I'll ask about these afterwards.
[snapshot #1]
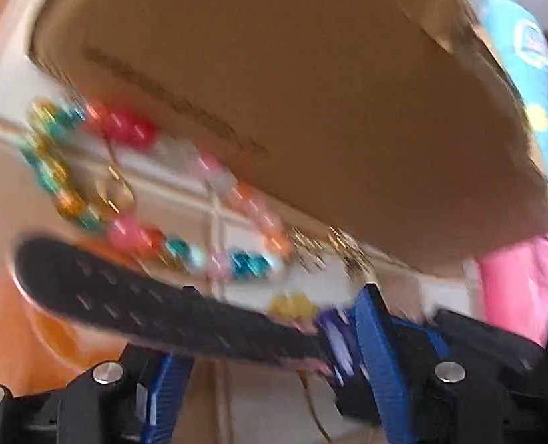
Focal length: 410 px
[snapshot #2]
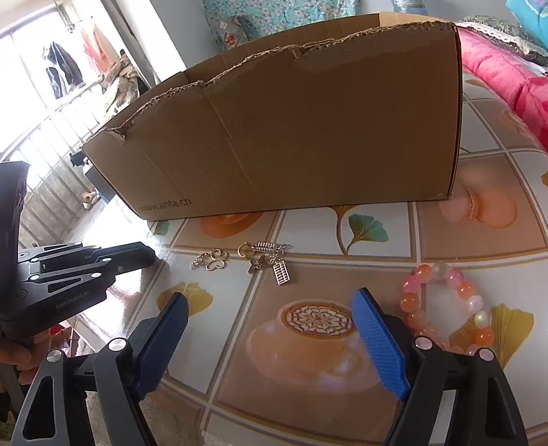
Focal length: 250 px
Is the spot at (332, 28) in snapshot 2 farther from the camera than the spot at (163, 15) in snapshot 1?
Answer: yes
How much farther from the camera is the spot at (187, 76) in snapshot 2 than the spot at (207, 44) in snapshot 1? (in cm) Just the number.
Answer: 19.9
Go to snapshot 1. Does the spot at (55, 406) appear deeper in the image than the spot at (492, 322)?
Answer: no
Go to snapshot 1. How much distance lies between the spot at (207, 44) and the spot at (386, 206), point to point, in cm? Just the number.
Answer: 13.3
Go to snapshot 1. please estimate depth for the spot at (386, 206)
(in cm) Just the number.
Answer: 21.3
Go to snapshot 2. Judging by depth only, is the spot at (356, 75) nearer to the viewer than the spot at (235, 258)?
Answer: yes
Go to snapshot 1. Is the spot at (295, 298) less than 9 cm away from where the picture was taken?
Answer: no
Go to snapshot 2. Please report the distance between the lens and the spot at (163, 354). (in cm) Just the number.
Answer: 7.7
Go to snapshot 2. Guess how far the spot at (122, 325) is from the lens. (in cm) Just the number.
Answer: 16.2
